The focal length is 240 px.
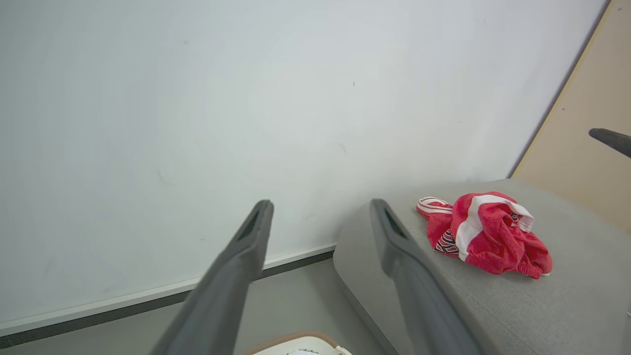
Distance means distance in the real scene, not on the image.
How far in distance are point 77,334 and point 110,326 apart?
62 mm

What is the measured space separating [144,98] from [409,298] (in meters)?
0.473

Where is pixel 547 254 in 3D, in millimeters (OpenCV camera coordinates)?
(432, 123, 427)

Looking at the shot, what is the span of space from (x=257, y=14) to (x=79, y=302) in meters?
0.687

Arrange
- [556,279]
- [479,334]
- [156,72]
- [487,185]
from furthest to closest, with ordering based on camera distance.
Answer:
1. [487,185]
2. [556,279]
3. [156,72]
4. [479,334]

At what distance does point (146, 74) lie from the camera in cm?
36.8

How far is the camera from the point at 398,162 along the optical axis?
0.821m

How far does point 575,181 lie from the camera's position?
1.120 metres

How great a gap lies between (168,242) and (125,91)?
320mm

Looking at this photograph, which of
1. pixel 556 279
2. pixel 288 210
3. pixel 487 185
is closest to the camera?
pixel 556 279

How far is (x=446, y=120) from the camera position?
2.753ft

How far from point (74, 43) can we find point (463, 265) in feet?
2.413

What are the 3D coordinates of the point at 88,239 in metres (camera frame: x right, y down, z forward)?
(-0.434, 0.099, 0.438)

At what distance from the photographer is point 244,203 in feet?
1.917

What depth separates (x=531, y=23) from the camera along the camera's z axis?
806 millimetres

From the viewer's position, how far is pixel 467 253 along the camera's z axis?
0.435 m

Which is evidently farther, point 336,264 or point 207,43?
point 336,264

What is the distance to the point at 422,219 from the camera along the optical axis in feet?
1.889

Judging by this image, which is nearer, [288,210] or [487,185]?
[288,210]

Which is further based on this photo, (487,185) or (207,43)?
(487,185)

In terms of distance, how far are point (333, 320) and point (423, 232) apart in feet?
1.185

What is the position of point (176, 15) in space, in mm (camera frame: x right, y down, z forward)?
(-212, -263, 352)

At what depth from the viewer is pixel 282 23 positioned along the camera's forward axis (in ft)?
1.423
